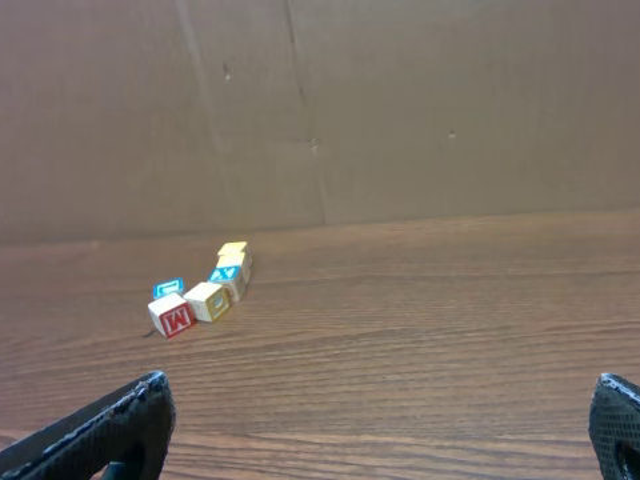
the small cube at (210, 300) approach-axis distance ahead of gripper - 30.9 cm
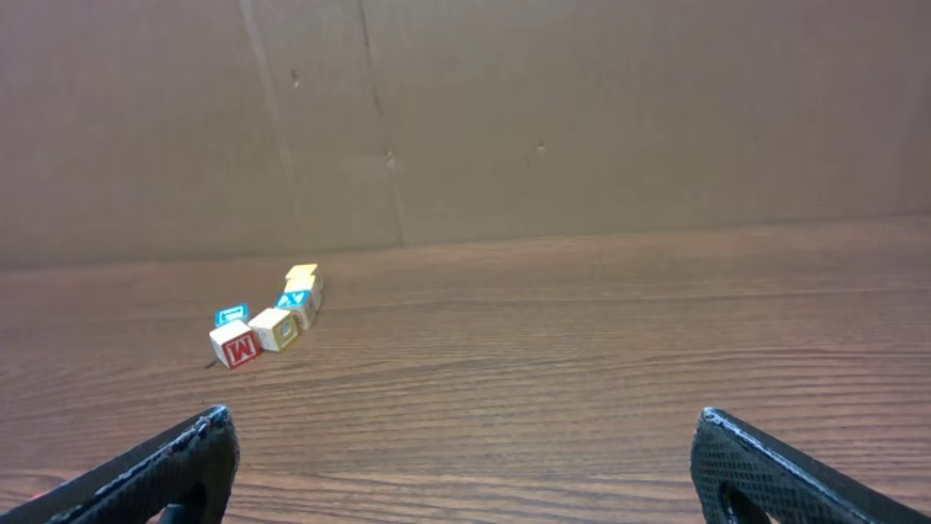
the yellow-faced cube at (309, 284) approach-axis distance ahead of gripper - 38.2 cm
